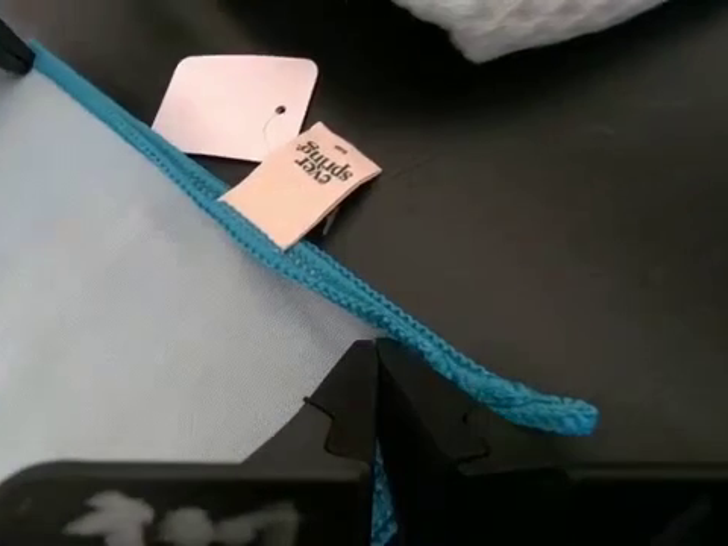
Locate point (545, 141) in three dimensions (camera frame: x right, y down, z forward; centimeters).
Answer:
(4.5, -3.3, 12.7)

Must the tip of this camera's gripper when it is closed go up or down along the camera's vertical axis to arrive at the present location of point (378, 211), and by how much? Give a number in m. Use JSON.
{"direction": "up", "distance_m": 0.035}

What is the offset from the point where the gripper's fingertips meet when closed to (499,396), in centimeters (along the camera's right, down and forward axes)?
(2.6, 0.6, -0.6)

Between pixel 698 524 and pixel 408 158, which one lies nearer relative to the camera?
pixel 698 524

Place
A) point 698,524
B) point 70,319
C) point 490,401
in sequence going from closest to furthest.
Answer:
point 698,524
point 490,401
point 70,319

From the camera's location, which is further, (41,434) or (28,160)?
(28,160)

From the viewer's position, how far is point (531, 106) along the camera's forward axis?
5.13 inches

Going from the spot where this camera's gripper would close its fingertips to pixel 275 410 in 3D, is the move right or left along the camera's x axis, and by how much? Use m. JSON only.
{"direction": "left", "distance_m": 0.023}

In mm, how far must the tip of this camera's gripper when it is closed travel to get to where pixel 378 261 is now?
26

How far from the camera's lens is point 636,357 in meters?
0.110

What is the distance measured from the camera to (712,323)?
0.363ft

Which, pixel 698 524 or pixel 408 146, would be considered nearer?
pixel 698 524

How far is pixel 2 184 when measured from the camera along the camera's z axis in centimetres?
14.6

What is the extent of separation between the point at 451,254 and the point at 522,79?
5.2 cm

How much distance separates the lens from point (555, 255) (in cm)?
11.9

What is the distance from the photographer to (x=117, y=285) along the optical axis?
0.423ft

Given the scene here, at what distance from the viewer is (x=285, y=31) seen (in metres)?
0.148

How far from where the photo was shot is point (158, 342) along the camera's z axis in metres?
0.123

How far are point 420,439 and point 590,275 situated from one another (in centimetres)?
6.8

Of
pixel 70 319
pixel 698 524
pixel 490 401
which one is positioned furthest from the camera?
pixel 70 319

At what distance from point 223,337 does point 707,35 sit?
143mm

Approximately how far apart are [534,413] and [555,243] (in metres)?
0.041

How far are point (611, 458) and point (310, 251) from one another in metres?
0.079

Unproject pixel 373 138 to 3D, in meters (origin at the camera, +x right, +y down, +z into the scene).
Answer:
(0.002, -0.036, 0.133)

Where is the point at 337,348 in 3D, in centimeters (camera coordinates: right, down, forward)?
(-0.7, 1.8, 11.7)

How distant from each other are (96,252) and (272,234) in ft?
0.177

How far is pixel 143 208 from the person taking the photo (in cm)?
13.6
